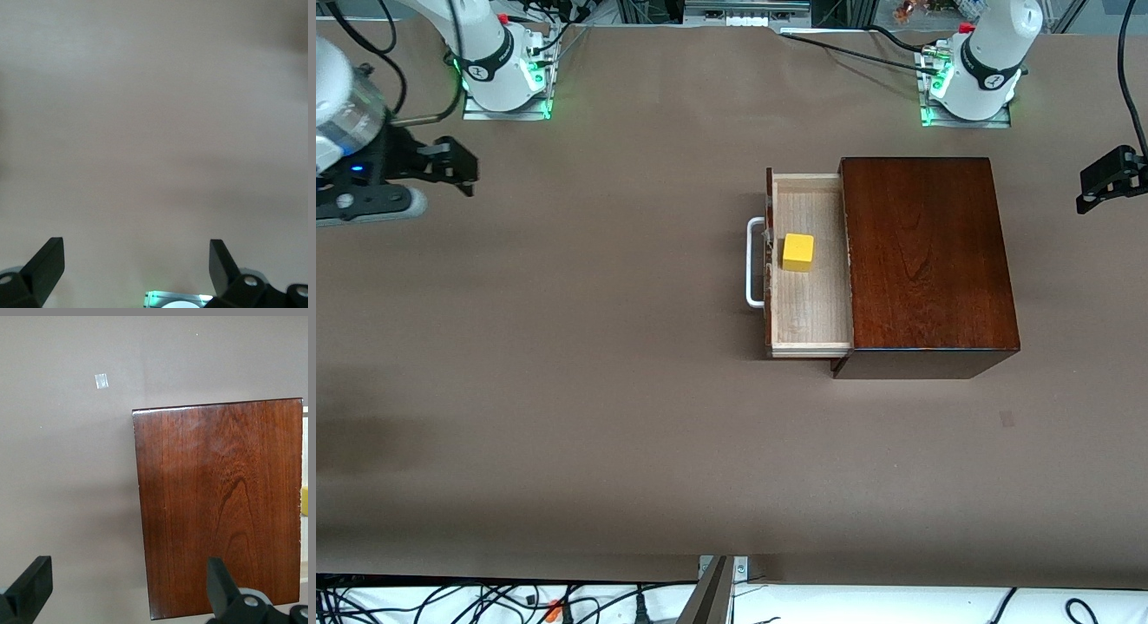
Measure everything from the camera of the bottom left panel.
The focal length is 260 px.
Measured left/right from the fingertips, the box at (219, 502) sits 12 cm to the right.
